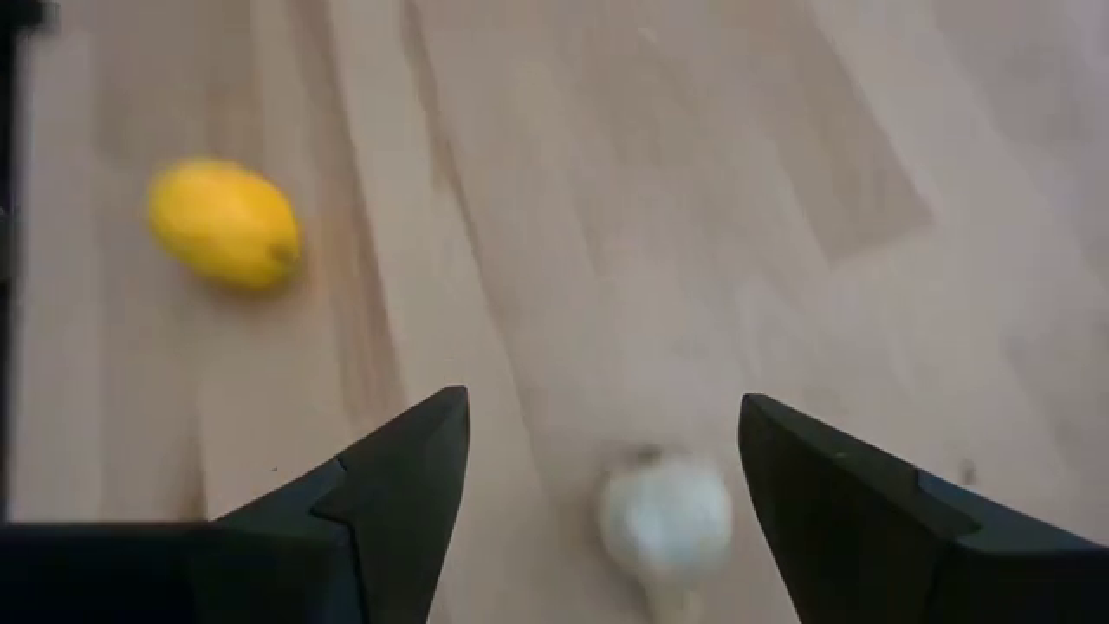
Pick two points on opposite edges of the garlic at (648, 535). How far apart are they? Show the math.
Actual size ≈ 4.2 cm
Edges: (600, 535), (730, 535)
Apparent size = 730 − 600 = 130 px
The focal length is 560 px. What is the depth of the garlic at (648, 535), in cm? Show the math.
Distance from the camera = focal length × actual size ÷ apparent size = 560 × 4.2 ÷ 130 = 18.1 cm
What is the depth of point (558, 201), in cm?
25.8
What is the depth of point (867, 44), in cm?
26.3
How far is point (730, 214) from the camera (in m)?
0.25
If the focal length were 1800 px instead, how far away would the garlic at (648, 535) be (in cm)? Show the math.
Distance from the camera = focal length × actual size ÷ apparent size = 1800 × 4.2 ÷ 130 = 58.2 cm
